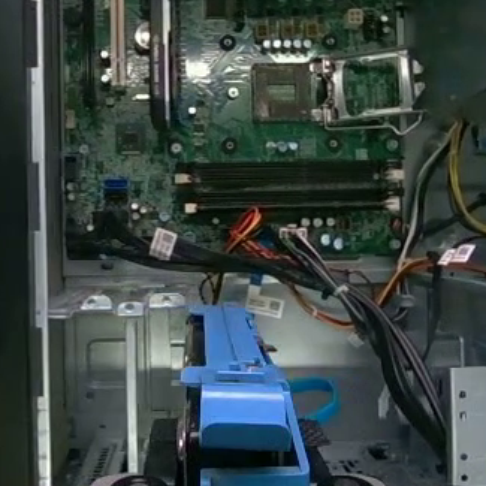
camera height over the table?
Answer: The lens's height over the table is 0.442 m.
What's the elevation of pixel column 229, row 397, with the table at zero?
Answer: Pixel column 229, row 397 is 0.319 m above the table.
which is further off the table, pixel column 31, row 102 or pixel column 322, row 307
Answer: The one that's higher is pixel column 31, row 102.
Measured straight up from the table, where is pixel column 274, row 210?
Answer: Pixel column 274, row 210 is 0.022 m above the table.
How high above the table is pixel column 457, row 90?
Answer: Measured up from the table, pixel column 457, row 90 is at 0.086 m.
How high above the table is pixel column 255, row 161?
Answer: Measured up from the table, pixel column 255, row 161 is at 0.019 m.
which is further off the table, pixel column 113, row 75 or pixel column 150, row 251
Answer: Of pixel column 113, row 75 and pixel column 150, row 251, pixel column 150, row 251 is higher.
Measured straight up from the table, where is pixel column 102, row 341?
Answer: Pixel column 102, row 341 is 0.000 m above the table.
